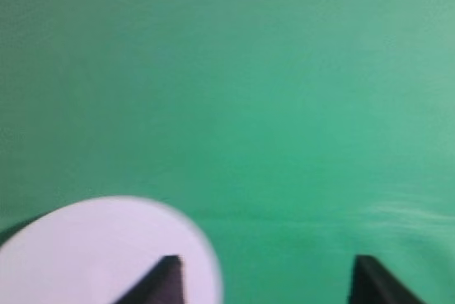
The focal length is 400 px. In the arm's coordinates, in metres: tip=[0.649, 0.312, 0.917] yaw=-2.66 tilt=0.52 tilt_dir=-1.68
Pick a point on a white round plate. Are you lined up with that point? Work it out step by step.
White round plate: at (74, 261)
Spot straight below the gripper: (209, 246)
Gap right in the image ≈ -0.065 m
Gap up in the image ≈ -0.004 m
Image right, in the arm's axes = (cos(yaw), sin(yaw)) = (cos(-2.66), sin(-2.66)) = (-0.886, -0.463)
Image up, in the arm's axes = (-sin(yaw), cos(yaw)) = (0.463, -0.886)
Move = gap right × image right + gap up × image up = -0.065 × (-0.886, -0.463) + (-0.004) × (0.463, -0.886) = (0.056, 0.034) m
Goal = tip + move = (0.649, 0.312) + (0.056, 0.034) = (0.705, 0.346) m
Length of the move = √(0.056² + 0.034²) = 0.066 m
Lined up (within 0.02 m)? 0.066 ≥ 0.02, so no
